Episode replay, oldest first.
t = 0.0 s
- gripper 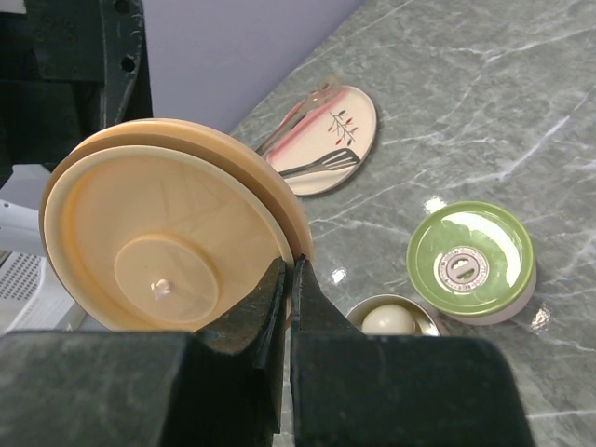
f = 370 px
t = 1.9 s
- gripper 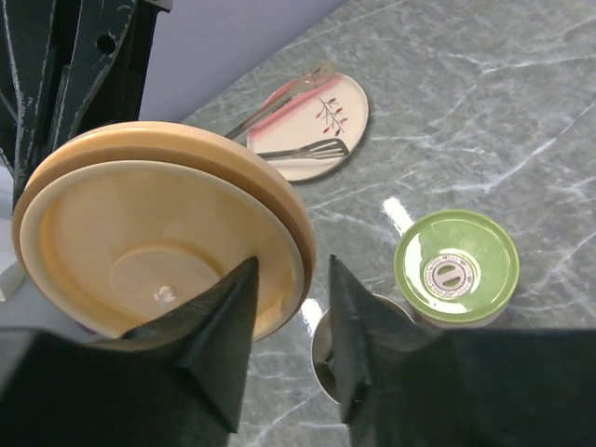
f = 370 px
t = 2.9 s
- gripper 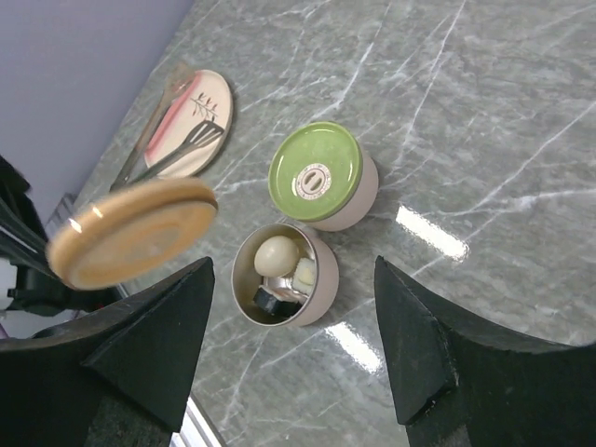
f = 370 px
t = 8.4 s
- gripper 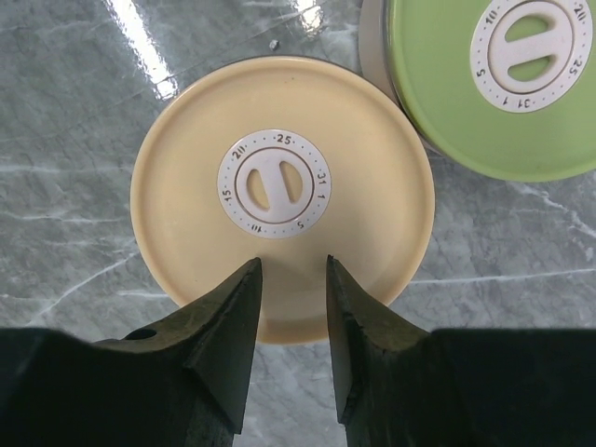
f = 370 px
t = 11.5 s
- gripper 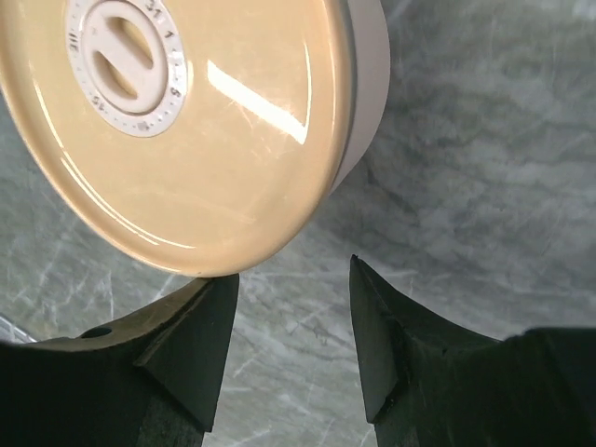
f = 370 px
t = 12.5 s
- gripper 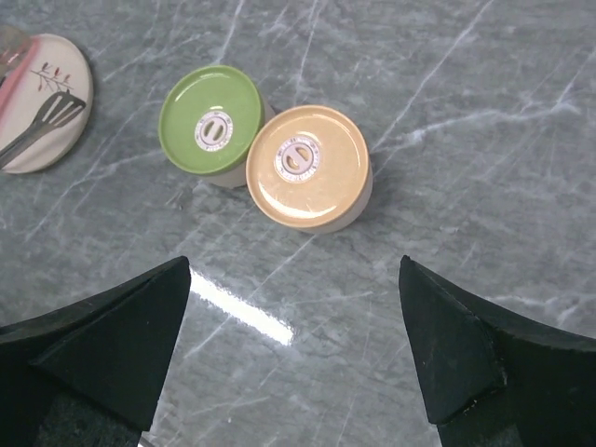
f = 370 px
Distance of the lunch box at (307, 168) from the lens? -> About 0.33 m.
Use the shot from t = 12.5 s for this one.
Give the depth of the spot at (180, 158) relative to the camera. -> About 0.37 m.
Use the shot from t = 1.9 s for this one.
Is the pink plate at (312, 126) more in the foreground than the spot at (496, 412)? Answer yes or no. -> No.
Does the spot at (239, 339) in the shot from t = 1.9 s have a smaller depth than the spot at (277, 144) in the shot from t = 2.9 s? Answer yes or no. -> Yes.
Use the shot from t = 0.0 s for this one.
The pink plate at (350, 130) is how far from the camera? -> About 0.58 m.
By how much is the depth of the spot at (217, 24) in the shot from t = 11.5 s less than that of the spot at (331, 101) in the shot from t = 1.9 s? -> 0.51 m.
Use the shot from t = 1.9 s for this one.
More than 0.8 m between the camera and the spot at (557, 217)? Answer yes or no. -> No.
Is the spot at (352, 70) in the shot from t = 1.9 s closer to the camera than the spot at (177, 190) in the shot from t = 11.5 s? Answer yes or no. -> No.
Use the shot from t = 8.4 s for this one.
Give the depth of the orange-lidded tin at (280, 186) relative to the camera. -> About 0.14 m.
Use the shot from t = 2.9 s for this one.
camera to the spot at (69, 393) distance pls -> About 0.06 m.
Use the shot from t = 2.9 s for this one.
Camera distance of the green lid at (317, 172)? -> About 0.41 m.
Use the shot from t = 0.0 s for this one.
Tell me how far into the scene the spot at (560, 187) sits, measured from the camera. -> About 0.39 m.
